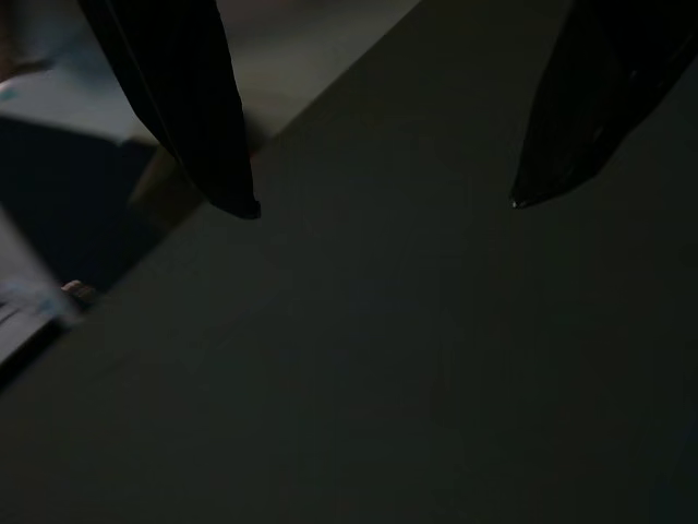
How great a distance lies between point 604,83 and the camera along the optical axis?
72 mm

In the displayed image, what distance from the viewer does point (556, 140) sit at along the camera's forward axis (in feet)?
0.291

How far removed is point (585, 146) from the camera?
0.081m

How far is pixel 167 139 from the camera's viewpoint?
0.072 meters

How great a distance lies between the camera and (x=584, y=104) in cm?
7.8

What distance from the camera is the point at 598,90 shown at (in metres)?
0.074

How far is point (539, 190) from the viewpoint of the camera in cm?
9.6
